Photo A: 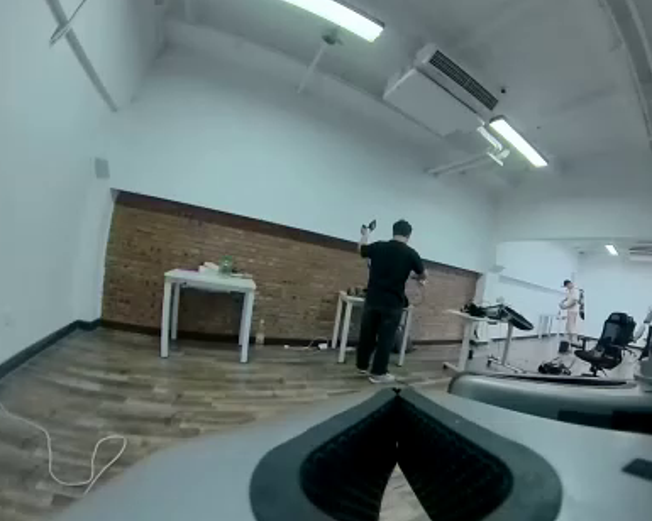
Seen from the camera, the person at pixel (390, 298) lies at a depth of 7.2 feet.
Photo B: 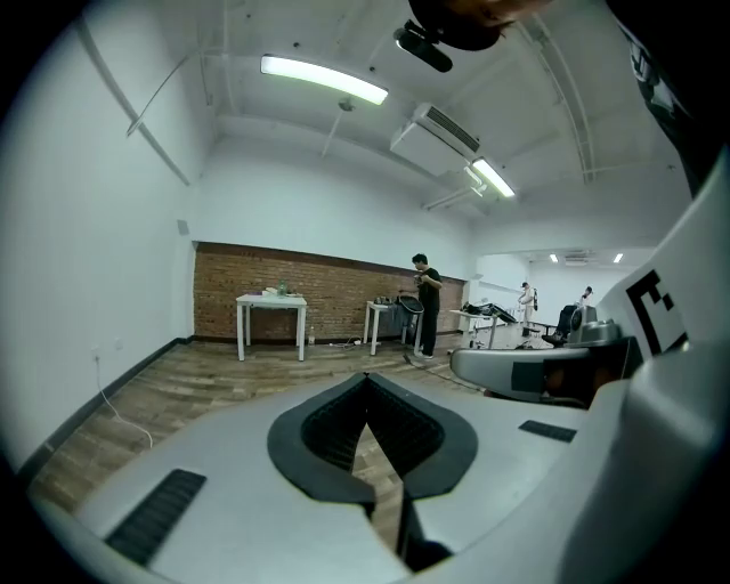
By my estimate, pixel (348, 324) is 9.3 feet from the camera.
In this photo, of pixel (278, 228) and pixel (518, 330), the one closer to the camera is pixel (278, 228).
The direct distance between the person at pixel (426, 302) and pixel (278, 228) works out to 7.6 feet.
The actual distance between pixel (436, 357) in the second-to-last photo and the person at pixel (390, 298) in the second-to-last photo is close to 5.6 feet.
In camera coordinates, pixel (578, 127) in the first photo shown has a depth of 6.8 feet.
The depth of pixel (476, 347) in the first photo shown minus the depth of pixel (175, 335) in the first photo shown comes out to 4.1 feet.
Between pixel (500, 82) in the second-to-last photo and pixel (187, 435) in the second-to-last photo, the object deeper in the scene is pixel (500, 82) in the second-to-last photo.
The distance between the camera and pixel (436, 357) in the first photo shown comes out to 10.4 feet.
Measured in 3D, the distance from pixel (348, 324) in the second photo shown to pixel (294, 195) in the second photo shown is 7.1 feet.
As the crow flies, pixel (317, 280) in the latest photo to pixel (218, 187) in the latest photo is 6.5 feet.
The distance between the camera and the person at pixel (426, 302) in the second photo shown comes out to 7.9 feet.
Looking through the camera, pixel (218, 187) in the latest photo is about 5.7 feet away.
